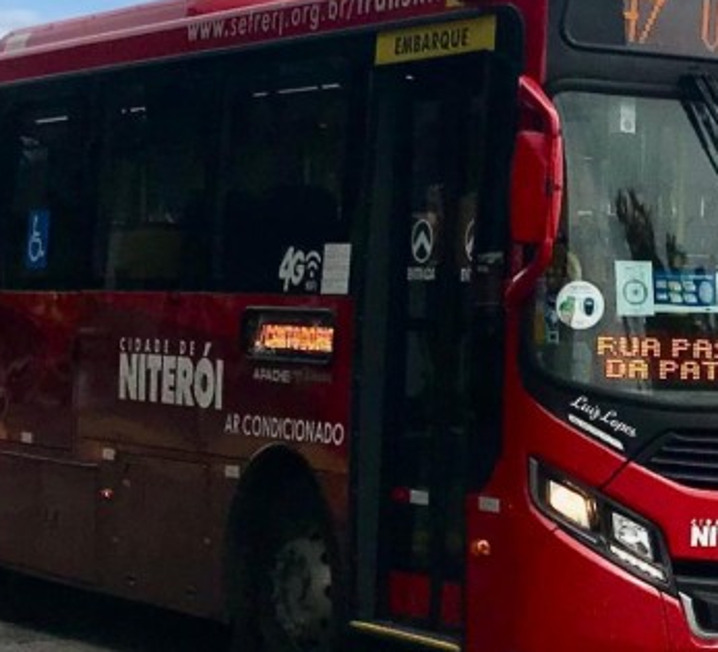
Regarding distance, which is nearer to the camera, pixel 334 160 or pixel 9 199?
pixel 334 160

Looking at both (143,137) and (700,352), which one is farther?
(143,137)

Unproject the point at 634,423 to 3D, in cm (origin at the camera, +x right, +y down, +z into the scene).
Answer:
(106, 37, 925)

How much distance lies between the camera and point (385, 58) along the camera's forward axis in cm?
1026

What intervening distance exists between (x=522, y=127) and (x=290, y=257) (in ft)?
6.03

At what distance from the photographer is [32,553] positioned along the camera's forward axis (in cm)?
1320

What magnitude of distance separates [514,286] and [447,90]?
1.05 metres

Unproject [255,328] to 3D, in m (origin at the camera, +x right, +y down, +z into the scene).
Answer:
(-0.48, 0.01, 11.07)

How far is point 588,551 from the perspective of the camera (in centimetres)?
924

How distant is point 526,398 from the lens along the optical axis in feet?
30.5

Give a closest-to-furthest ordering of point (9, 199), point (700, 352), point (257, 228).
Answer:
point (700, 352) → point (257, 228) → point (9, 199)

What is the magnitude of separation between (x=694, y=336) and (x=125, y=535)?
3876mm

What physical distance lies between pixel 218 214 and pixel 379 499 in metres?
1.94

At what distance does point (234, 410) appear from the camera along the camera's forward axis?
11202 millimetres

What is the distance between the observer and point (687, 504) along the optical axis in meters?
9.29

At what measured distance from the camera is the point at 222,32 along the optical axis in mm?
11580

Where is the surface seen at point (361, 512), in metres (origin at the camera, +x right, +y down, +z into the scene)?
(0.01, 0.79, 10.24)

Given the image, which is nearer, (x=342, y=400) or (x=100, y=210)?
(x=342, y=400)

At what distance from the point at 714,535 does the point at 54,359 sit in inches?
187

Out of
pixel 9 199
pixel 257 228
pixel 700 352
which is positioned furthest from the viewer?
pixel 9 199

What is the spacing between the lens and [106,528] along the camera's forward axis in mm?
12354

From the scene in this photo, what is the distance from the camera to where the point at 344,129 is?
10521 mm

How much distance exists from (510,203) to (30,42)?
241 inches
